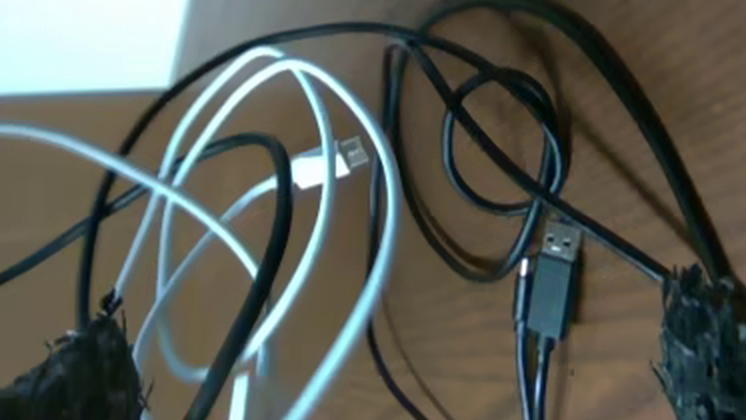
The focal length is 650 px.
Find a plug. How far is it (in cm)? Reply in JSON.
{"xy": [553, 295], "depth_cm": 22.0}
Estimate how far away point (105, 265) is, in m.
0.931
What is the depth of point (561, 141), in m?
0.218
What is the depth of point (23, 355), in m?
0.851
